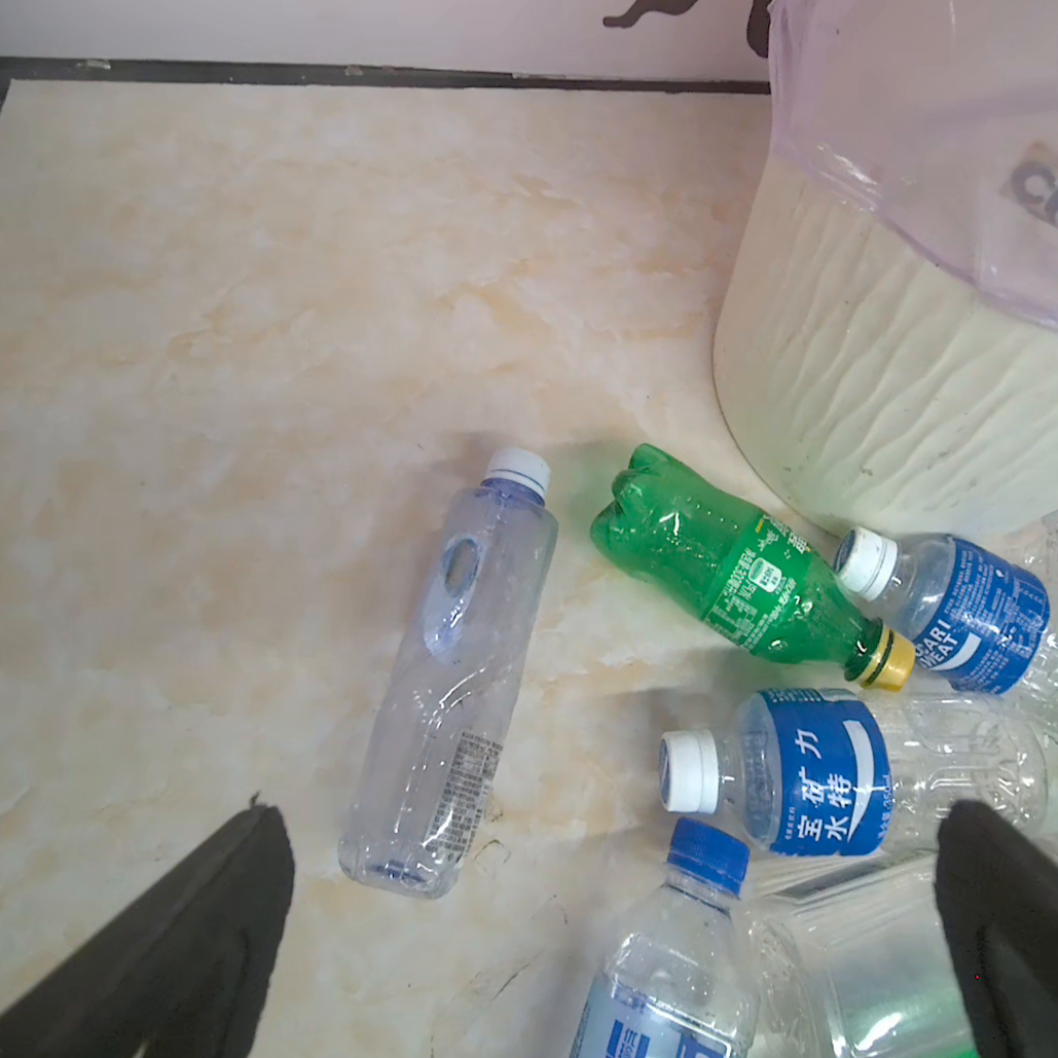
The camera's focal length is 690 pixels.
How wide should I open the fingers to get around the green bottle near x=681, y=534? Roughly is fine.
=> 55 mm
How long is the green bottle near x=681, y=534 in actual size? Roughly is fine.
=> 161 mm
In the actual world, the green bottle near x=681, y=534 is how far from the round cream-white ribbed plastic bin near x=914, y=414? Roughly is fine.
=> 112 mm
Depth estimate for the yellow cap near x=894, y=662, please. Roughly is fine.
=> 322 mm
